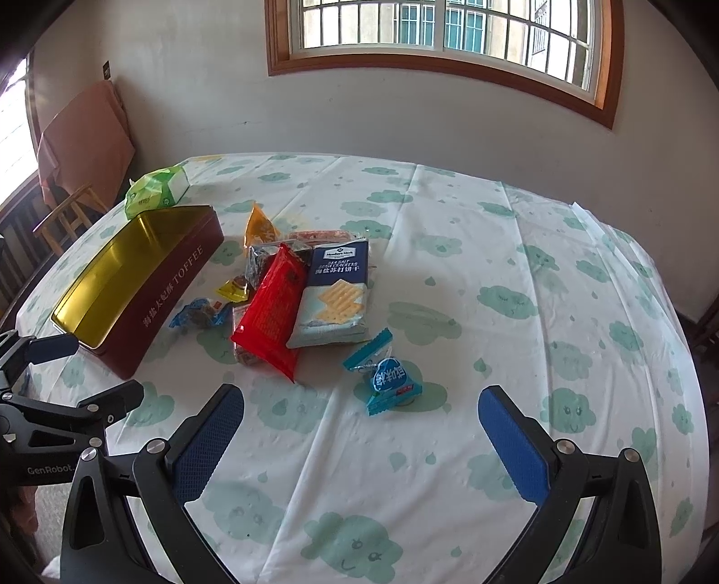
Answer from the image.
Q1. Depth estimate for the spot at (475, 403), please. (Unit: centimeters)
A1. Estimated at 19.0 cm.

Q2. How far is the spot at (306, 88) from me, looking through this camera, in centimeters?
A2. Maybe 101.2 cm.

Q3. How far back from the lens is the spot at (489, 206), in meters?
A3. That's 0.405 m.

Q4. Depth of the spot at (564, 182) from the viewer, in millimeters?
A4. 896 mm from the camera.

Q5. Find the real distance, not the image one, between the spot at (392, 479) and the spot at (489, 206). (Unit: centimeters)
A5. They're about 41.1 cm apart.

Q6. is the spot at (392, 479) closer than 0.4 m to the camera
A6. yes

